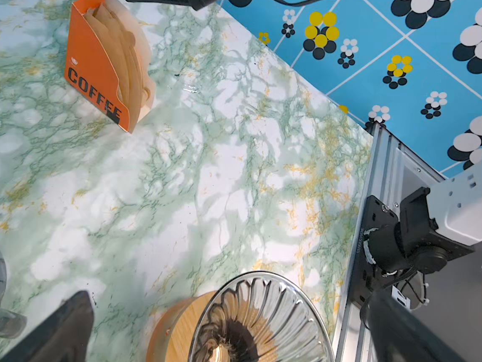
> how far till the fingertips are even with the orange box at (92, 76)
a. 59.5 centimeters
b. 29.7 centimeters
b
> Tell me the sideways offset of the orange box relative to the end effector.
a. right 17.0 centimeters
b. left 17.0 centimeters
b
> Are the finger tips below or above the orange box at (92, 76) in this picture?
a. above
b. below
b
